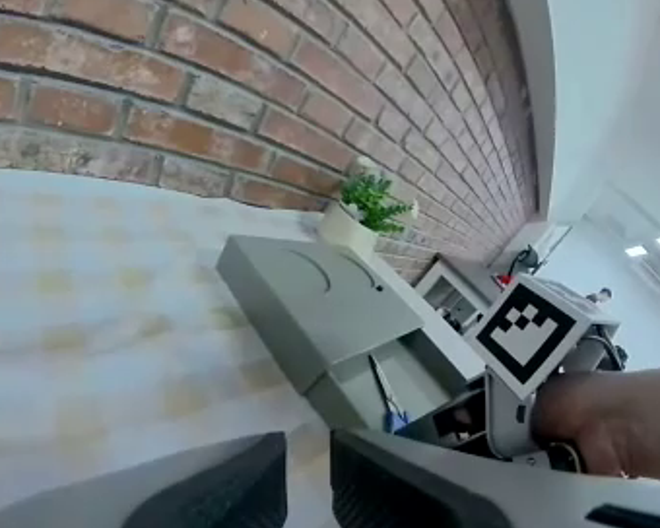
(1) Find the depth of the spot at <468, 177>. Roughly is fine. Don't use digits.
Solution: one thousand fifty-eight millimetres
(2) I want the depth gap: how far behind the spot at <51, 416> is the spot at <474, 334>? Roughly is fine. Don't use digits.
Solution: eighty-seven millimetres
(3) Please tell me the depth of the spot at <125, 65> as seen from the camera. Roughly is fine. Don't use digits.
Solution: two hundred sixty-two millimetres
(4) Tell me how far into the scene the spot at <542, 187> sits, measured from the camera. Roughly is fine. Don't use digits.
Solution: one thousand seven hundred nineteen millimetres
